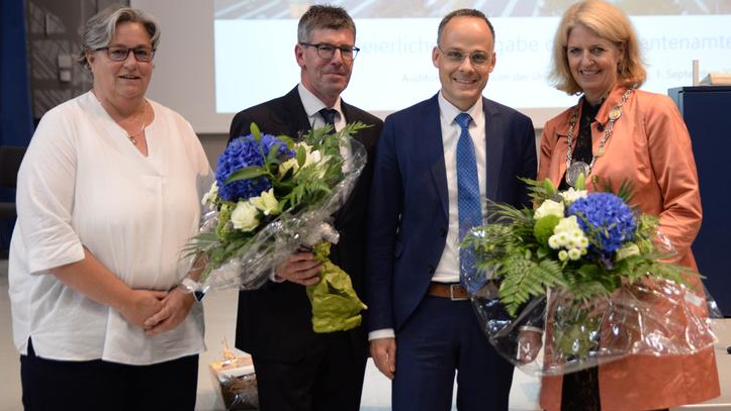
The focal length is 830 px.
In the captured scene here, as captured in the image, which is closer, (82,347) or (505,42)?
(82,347)

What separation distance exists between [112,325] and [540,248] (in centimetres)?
118

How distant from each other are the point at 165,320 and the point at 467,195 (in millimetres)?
922

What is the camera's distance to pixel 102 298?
226 cm

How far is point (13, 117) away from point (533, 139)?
20.9ft

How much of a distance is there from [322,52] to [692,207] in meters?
1.17

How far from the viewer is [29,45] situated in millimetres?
7796

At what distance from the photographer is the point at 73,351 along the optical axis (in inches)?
89.4

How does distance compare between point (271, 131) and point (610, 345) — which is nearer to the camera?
point (610, 345)

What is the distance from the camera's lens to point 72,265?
2.23 meters

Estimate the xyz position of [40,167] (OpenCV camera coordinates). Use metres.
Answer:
(-0.87, -0.10, 2.25)

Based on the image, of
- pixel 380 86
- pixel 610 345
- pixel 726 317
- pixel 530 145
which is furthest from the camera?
pixel 380 86

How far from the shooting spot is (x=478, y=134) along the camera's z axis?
2.44 m

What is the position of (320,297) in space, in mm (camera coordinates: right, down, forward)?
(-126, 256, 2313)

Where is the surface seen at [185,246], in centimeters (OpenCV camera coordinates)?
(-51, 12, 235)

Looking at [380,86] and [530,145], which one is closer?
[530,145]

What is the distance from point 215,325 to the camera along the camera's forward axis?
4.84 m

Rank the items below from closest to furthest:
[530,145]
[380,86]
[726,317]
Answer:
[530,145]
[726,317]
[380,86]

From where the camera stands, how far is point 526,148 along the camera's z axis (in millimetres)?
2496

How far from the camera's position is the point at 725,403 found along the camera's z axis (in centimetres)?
317

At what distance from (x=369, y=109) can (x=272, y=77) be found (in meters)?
0.86

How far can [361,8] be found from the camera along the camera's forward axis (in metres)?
6.90

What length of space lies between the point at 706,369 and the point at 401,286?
87 centimetres
